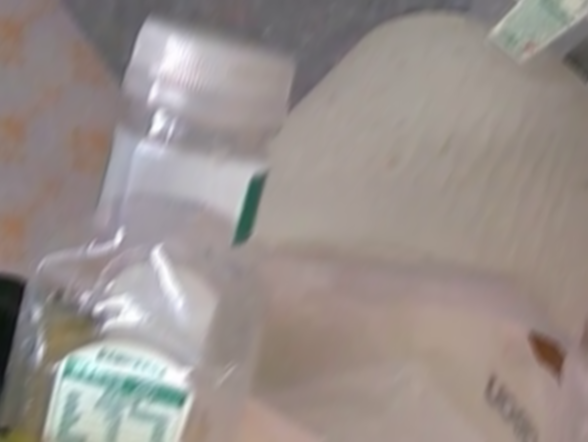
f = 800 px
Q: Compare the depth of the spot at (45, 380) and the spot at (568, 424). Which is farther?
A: Farther: the spot at (568, 424)
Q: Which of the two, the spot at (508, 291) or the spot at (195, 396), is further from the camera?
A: It's the spot at (508, 291).
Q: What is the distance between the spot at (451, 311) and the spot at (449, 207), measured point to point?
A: roughly 0.067 metres
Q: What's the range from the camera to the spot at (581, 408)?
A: About 0.365 metres from the camera.
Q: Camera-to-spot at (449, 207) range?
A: Looks like 0.395 metres.
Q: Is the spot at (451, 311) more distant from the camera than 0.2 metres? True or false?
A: True.
